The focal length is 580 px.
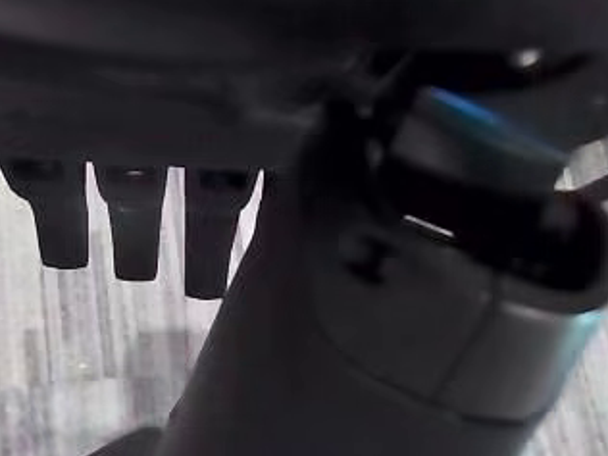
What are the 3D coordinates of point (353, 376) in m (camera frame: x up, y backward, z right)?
(-0.015, -0.060, 0.005)

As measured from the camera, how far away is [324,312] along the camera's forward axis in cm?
6.1

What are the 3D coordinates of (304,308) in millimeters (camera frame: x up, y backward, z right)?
(-9, -62, 0)

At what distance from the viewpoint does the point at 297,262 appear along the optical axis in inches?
2.50

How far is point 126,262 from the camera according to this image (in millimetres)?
165

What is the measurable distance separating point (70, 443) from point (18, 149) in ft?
1.704

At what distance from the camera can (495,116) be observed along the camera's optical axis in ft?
0.197

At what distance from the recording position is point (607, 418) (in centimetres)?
72.5

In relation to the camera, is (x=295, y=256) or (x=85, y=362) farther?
(x=85, y=362)

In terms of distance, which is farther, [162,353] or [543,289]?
[162,353]

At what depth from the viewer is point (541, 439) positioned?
682 mm

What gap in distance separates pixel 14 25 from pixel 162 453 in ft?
0.197

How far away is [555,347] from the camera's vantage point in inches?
2.25

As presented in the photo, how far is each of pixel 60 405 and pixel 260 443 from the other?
526 millimetres

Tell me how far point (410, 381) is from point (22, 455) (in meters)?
0.550

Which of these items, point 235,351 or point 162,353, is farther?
point 162,353

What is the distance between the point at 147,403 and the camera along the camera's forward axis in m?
0.545

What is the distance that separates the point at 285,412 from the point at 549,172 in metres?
0.037

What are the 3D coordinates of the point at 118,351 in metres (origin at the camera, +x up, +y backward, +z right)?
(-0.123, -0.553, -0.188)

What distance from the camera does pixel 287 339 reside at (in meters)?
0.063

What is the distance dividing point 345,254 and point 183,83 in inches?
0.94
